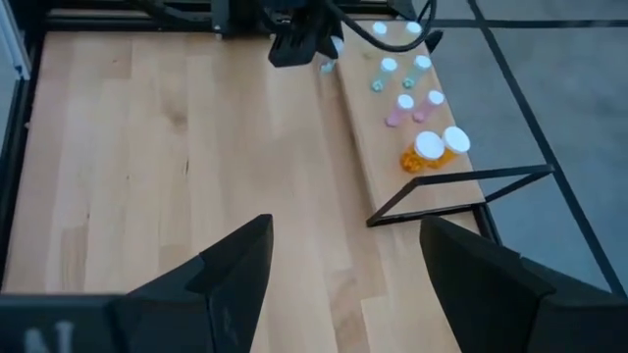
how far in front of the tool tip is the white cap at pixel 456,141, along the approach
approx. 37.1 cm

The white cap at pixel 456,141 sits on which side of the fingers, left or right?
right

